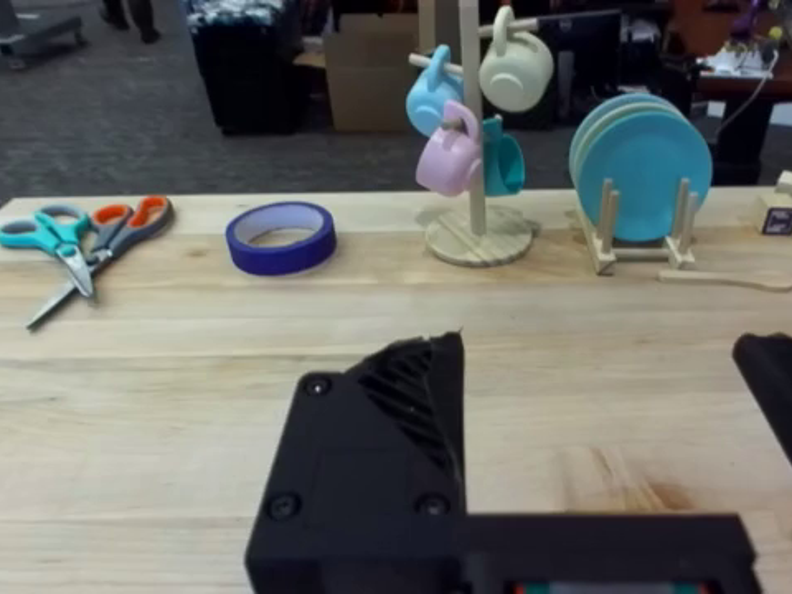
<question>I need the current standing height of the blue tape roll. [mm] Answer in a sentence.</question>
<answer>I'd say 25 millimeters.</answer>
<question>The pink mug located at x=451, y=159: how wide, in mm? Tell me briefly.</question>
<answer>Roughly 45 millimeters.</answer>
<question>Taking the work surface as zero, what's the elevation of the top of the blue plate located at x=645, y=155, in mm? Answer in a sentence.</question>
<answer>It reaches 114 millimeters.</answer>
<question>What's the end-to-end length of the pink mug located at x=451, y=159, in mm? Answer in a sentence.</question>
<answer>I'd guess 68 millimeters.</answer>
